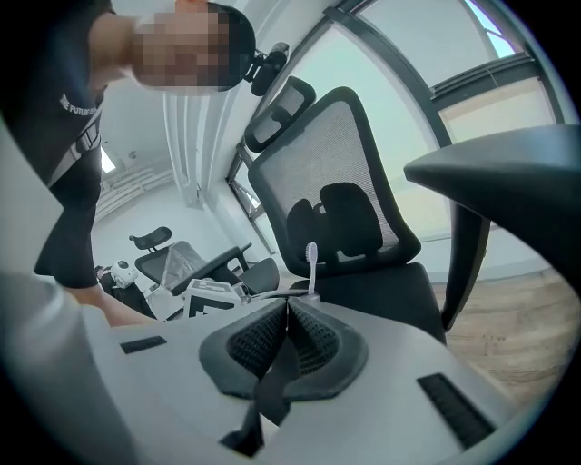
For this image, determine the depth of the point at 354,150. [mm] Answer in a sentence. Measured from the camera, the point at 354,150 is 333 mm away.
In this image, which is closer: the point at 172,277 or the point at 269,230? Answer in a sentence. Measured from the camera, the closer of the point at 172,277 and the point at 269,230 is the point at 172,277.
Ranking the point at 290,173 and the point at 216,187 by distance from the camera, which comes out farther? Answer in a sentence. Of the point at 290,173 and the point at 216,187, the more distant from the viewpoint is the point at 216,187.
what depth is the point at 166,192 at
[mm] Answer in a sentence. As far as I can tell, the point at 166,192 is 2399 mm from the camera.
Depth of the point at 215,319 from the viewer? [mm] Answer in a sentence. The distance between the lens and the point at 215,319 is 63 mm.
